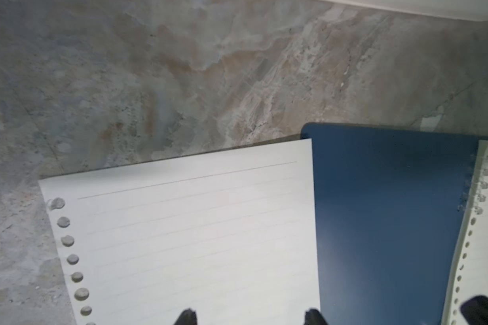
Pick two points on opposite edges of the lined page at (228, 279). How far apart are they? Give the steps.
Actual span ≈ 15.0 cm
Edge pixels: (70, 301), (316, 268)
Span in pixels = √((316 - 70)² + (301 - 268)²) = 248 px
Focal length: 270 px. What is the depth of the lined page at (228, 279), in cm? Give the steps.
Depth = focal length · actual span / span in pixels = 270 · 15.0 / 248 = 16.3 cm
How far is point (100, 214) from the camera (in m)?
0.141
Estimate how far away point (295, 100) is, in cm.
15.9
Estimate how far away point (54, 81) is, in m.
0.124
